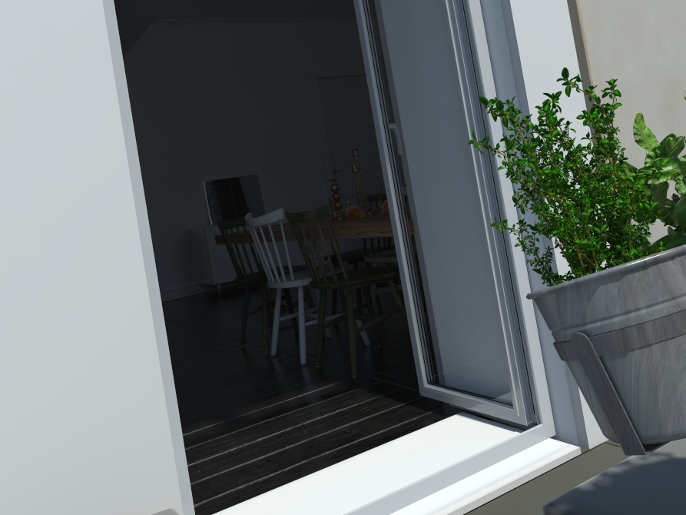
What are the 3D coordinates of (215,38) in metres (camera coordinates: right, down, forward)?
(-1.51, -2.58, 7.75)

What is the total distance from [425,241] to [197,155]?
27.9 ft

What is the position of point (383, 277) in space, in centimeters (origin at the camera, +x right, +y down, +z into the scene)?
(20, 10, 337)

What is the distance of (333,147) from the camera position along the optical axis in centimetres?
863

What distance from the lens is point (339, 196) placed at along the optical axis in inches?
157

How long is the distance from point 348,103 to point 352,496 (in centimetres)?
725

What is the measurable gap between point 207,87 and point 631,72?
247 inches

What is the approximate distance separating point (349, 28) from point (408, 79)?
719 centimetres

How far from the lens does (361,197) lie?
391 cm

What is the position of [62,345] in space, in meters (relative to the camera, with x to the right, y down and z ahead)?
(-0.55, 0.17, 1.35)

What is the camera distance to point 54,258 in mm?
1341

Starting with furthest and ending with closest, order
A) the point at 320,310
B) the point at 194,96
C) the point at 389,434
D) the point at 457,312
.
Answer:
the point at 457,312
the point at 194,96
the point at 320,310
the point at 389,434

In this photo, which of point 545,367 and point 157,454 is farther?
point 545,367

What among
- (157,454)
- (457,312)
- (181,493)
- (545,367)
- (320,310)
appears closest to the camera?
(157,454)

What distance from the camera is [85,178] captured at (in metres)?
1.37

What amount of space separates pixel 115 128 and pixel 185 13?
642cm

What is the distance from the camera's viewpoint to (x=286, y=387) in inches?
131

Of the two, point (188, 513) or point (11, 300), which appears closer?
point (11, 300)

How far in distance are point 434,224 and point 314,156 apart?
7572 mm

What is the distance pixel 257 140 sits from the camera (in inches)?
316

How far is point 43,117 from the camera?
132 cm

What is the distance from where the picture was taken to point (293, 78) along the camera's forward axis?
27.2 ft

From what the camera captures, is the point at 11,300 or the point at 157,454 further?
the point at 157,454
